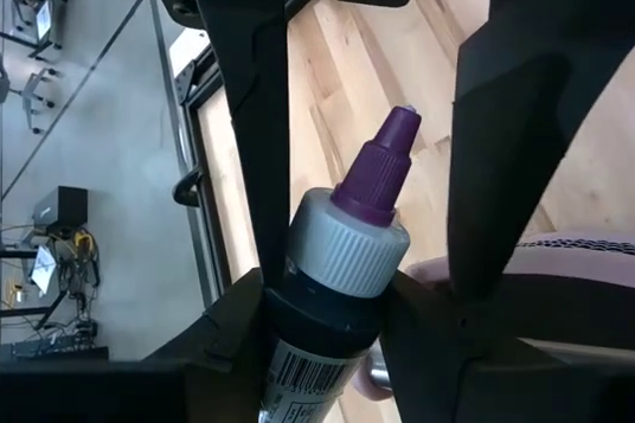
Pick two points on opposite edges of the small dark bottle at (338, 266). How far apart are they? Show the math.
True span ≈ 2.3 cm
Edges: (287, 249), (388, 284)
Span in the image = √((388 − 287)² + (284 − 249)²) = 107 px
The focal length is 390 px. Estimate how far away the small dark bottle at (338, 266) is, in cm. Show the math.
Distance from the camera = focal length × true span ÷ span in the image = 390 × 2.3 ÷ 107 = 8.4 cm
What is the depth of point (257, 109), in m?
0.073
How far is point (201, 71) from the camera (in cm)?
65.9
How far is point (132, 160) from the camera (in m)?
2.645
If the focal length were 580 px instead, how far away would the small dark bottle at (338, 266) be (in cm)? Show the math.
Distance from the camera = focal length × true span ÷ span in the image = 580 × 2.3 ÷ 107 = 12.5 cm
